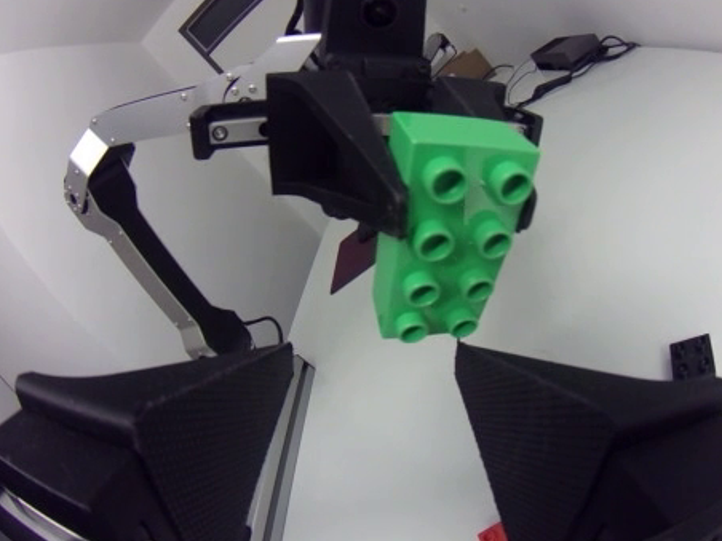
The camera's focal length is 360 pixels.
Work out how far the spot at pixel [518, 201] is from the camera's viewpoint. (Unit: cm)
7.5
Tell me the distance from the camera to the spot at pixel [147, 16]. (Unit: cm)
188.8
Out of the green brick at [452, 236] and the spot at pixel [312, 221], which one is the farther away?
spot at pixel [312, 221]
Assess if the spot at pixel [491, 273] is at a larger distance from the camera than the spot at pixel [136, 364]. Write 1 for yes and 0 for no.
0
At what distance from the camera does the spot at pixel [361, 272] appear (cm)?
69.5
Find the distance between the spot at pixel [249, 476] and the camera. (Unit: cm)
7.9
